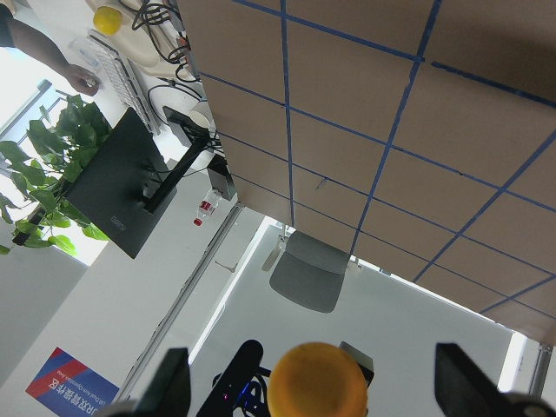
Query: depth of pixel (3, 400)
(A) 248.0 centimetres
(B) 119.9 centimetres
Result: A
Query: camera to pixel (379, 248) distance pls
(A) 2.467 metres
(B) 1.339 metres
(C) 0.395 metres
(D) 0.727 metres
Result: B
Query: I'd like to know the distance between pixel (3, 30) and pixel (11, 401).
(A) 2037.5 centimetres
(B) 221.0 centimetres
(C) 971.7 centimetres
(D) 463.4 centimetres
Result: B
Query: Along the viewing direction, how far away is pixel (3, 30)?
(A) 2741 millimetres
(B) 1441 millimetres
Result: B
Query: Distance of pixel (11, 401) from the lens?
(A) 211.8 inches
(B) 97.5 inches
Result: B
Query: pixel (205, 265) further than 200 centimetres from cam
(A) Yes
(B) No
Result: B
